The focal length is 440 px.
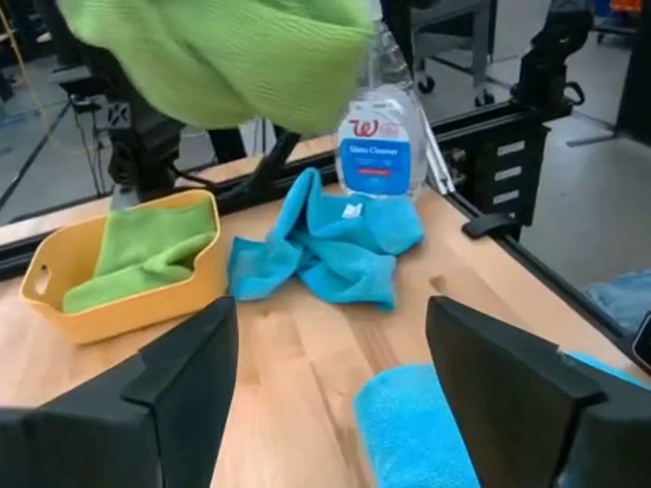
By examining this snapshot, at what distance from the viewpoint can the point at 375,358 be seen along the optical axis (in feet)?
1.279

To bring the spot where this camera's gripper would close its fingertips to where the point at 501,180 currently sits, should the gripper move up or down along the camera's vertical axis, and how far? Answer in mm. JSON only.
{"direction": "up", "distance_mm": 123}

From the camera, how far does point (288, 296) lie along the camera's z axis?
47.2 centimetres

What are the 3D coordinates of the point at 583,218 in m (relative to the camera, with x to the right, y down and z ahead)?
(1.062, -0.103, 1.881)

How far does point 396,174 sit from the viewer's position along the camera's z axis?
1.834ft

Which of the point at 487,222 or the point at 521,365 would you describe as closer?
the point at 521,365

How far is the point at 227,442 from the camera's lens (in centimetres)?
34.2

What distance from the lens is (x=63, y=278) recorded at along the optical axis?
0.474 m

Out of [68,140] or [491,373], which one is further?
[68,140]

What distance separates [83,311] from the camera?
0.435 metres

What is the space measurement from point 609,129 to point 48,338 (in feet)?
9.274

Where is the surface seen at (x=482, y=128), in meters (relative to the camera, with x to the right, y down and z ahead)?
(0.238, -0.178, 0.692)

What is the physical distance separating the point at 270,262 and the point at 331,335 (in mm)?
112

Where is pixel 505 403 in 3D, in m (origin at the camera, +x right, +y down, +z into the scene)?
(0.030, 0.027, 0.076)

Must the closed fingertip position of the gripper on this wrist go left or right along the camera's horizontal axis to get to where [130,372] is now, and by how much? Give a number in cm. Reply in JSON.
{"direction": "left", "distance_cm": 3.3}

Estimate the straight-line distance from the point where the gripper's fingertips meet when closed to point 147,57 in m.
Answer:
0.138

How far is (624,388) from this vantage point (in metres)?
0.065

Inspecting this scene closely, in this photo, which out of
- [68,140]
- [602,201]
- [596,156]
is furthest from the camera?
[68,140]

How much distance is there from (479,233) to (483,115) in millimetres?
314

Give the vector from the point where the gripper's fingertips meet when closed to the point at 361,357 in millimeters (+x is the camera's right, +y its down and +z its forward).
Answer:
(29, 81, 283)

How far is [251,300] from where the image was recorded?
0.476 metres

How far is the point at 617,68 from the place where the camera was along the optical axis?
3.171m

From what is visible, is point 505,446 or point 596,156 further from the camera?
point 596,156

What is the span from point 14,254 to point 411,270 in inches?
22.25

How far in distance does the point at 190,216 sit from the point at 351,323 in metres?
0.219

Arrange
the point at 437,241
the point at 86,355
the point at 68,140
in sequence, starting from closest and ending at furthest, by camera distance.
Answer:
the point at 86,355 → the point at 437,241 → the point at 68,140

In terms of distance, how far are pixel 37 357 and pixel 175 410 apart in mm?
493
